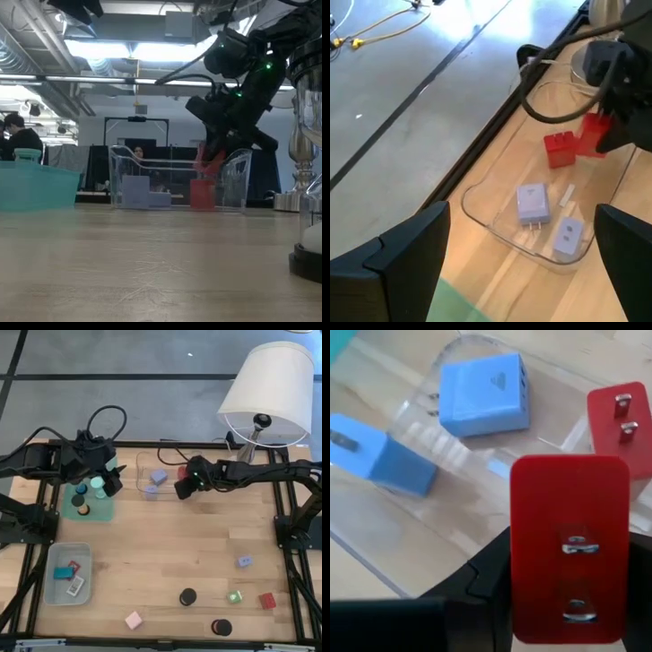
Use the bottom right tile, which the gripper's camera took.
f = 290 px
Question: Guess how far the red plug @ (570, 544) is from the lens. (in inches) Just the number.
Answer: 2.6

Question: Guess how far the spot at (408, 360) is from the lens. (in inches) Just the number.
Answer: 10.2

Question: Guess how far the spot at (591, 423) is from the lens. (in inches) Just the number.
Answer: 5.1

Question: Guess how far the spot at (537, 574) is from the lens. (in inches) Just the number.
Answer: 2.8

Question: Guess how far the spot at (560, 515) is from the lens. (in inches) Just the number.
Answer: 2.7

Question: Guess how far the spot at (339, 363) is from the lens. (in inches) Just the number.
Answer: 11.2

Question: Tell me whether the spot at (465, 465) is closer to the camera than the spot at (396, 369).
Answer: Yes.

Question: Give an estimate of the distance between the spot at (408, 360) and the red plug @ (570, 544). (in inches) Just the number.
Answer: 9.7

